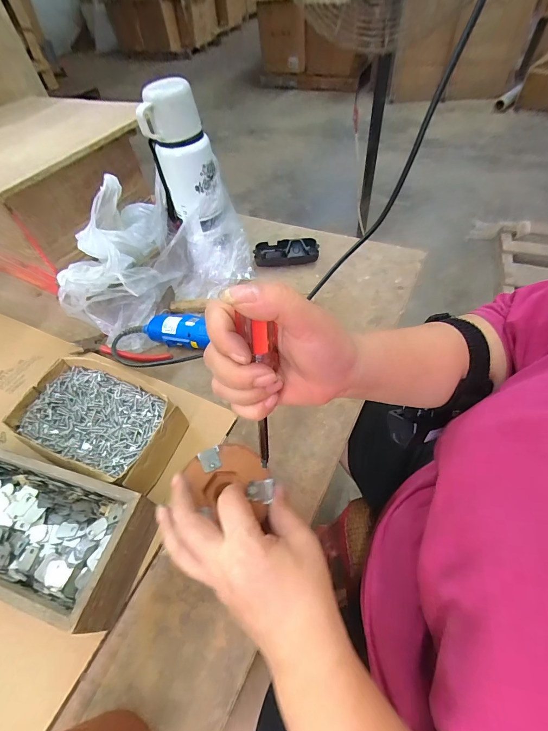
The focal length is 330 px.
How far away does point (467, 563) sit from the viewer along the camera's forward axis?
7.02 inches

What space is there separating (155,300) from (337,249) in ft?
1.098

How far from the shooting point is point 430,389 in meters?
0.245

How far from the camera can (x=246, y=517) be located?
0.700ft

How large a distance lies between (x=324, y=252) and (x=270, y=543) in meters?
0.508

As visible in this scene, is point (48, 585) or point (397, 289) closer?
point (48, 585)

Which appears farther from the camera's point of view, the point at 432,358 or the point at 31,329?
the point at 31,329

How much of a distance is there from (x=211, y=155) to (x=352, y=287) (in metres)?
0.280

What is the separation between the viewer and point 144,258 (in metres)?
0.524

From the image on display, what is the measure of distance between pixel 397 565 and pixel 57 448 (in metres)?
0.367

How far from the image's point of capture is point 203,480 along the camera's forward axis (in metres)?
0.267

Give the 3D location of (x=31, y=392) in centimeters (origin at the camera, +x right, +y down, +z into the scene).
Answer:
(-28.3, 3.2, 38.3)

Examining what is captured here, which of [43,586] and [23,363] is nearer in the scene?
[43,586]

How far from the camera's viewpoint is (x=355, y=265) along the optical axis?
1.832ft

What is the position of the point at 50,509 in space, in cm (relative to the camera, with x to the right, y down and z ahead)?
(-22.2, 14.3, 32.6)

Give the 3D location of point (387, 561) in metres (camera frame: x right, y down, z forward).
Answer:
(0.108, 0.186, 0.312)

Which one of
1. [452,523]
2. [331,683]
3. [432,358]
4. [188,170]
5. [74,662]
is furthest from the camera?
[188,170]

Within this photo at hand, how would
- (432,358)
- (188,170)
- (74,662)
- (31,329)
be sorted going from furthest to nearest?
1. (31,329)
2. (188,170)
3. (74,662)
4. (432,358)

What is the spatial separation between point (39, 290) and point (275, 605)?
644 millimetres

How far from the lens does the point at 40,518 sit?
318 millimetres

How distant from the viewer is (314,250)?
0.571 m

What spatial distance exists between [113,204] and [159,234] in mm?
72

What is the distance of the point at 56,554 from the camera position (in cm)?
29.5
